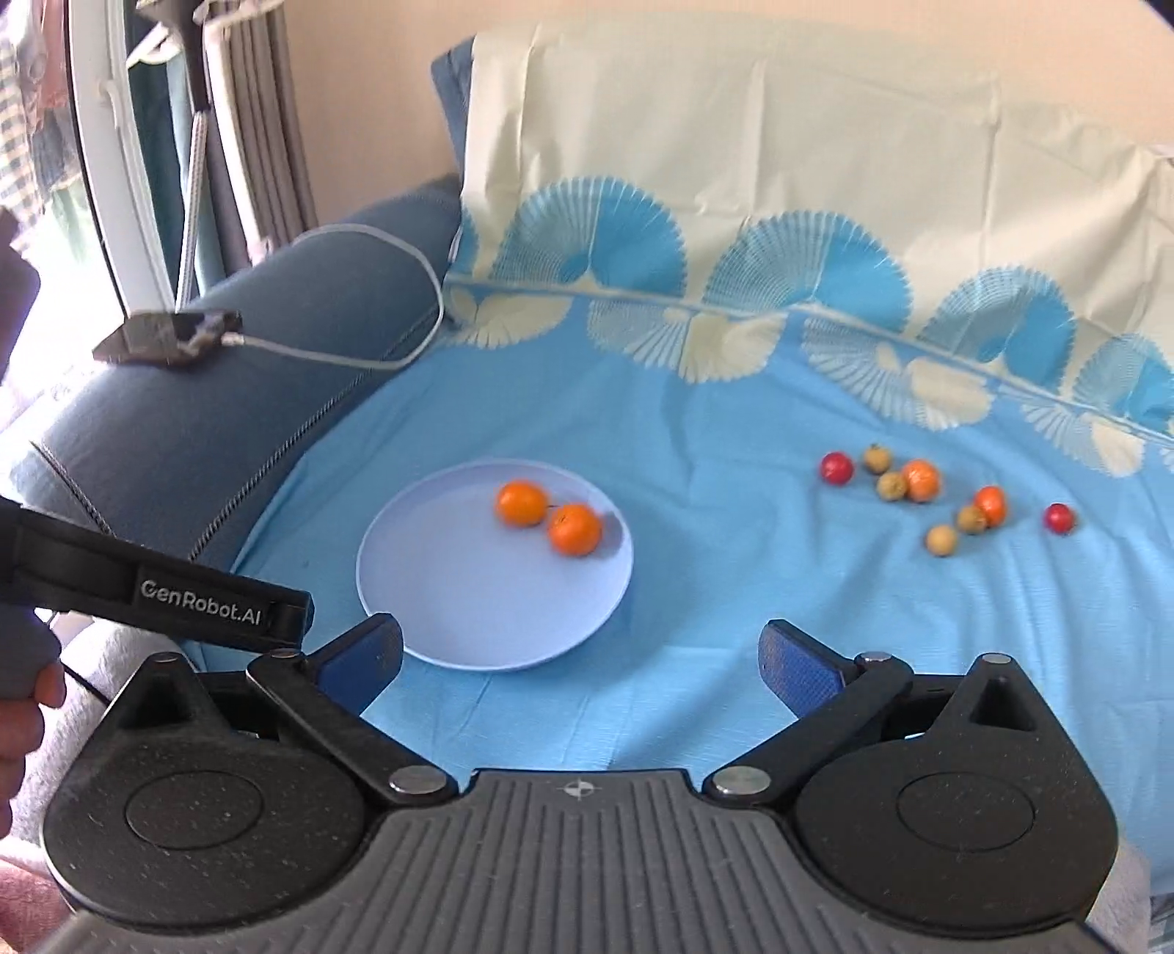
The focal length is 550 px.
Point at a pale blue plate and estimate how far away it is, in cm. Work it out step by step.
Position in the image: (483, 594)
Edges: (356, 565), (632, 565)
Size in pixels = 632 - 356 = 276 px
Real size: about 19.9 cm
Depth = focal length * real size / size in pixels = 550 * 19.9 / 276 = 39.7 cm
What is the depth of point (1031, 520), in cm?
41.2
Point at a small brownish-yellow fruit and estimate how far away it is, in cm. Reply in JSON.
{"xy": [943, 538], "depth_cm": 38.9}
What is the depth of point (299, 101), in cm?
80.6
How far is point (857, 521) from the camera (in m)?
0.428
